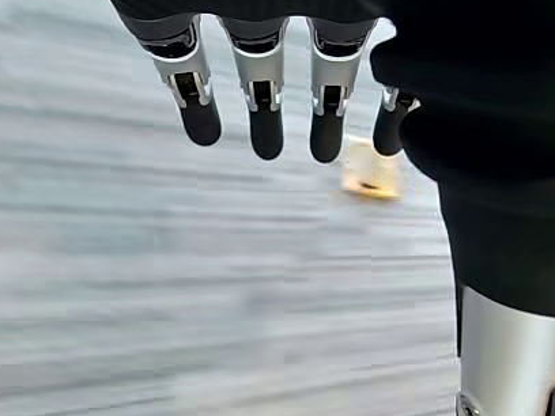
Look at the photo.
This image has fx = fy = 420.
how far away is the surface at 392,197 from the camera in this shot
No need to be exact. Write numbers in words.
eighty-two centimetres
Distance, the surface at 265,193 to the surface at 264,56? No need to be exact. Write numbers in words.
fifty-four centimetres
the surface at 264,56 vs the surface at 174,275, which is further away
the surface at 174,275
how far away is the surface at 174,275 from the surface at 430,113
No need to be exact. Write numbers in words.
fifty-six centimetres
